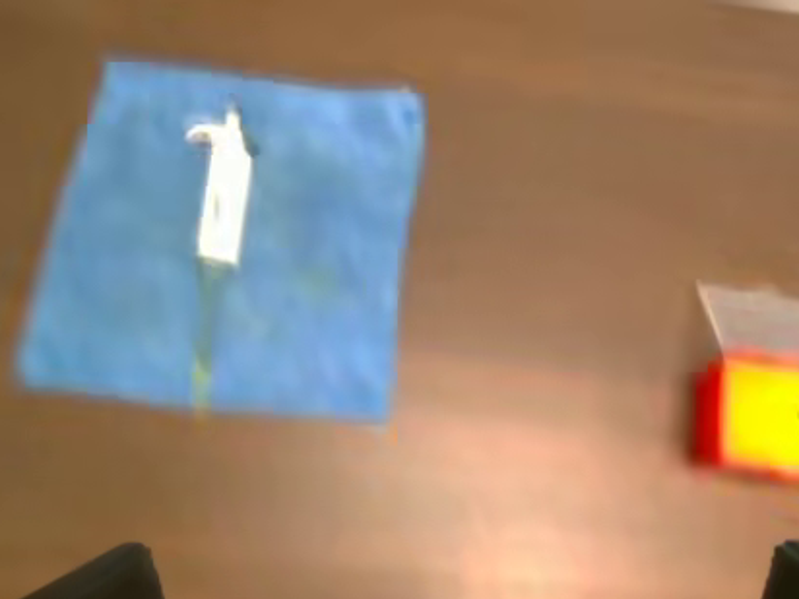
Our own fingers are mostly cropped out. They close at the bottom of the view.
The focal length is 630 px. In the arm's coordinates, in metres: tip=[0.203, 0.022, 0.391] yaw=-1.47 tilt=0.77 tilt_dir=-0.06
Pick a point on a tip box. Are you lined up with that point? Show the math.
Tip box: at (786, 419)
Where the gripper would land if it went straight down: (397, 548)
Gap right in the picture ~ 0.282 m
Gap up in the picture ~ 0.101 m
Picture right, in the arm's axes = (cos(yaw), sin(yaw)) = (cos(-1.47), sin(-1.47)) = (0.101, -0.995)
Picture up, in the arm's axes = (-sin(yaw), cos(yaw)) = (0.995, 0.101)
Move = gap right * picture right + gap up * picture up = 0.282 * (0.101, -0.995) + 0.101 * (0.995, 0.101) = (0.129, -0.270) m
Goal = tip + move = (0.203, 0.022) + (0.129, -0.270) = (0.332, -0.248) m
Distance to move = sqrt(0.129**2 + (-0.270)**2) = 0.299 m
Lined up (within 0.02 m)? 0.299 >= 0.02, so no
